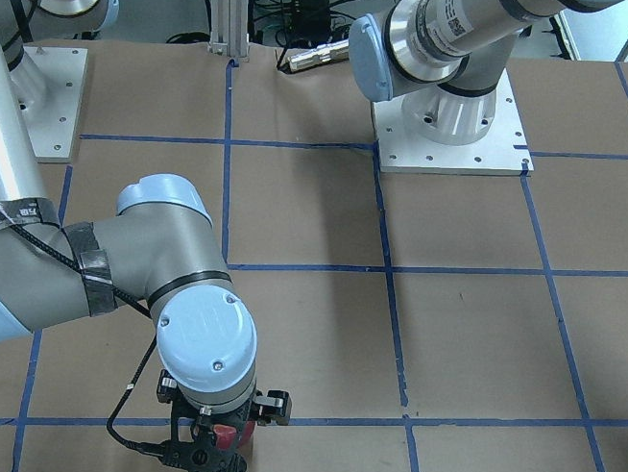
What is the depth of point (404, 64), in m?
0.88
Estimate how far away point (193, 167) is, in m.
1.05
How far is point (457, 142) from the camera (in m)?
1.10
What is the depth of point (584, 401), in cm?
89.0
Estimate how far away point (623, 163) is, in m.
1.10
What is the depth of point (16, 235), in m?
0.53
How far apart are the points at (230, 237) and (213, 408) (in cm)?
42.3
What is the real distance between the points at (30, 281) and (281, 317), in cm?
45.4
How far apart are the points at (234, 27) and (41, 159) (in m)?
0.40
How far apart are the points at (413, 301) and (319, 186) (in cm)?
24.6
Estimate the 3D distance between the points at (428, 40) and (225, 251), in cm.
39.2
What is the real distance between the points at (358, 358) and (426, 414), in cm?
11.6
